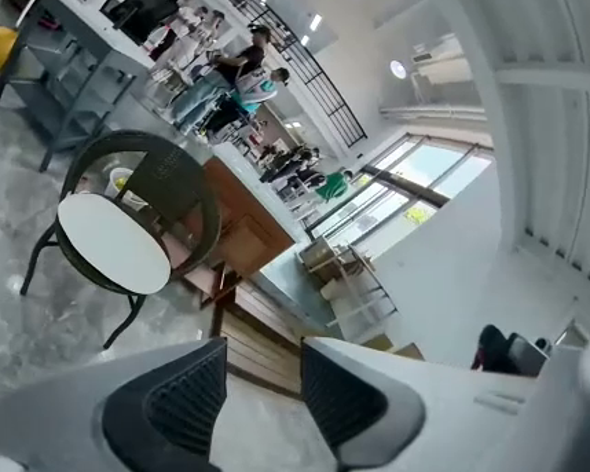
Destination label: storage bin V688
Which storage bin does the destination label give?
The label gives storage bin V688.

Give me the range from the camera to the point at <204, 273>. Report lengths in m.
1.24 metres

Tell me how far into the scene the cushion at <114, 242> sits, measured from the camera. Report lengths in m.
0.49 metres

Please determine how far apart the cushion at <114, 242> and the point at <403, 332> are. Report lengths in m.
2.76 metres

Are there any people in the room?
Yes, several people are in the background.

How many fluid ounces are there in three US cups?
There are 24 US fluid ounces in three US cups.

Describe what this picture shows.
A tilted view from behind a gripper's two dark ridged fingers shows a bright workshop-like room with a round-backed chair, a brown cabinet, tables, large windows and several people in the background.

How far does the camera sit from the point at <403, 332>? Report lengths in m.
2.22 metres

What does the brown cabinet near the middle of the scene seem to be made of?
It seems to be made of wood.

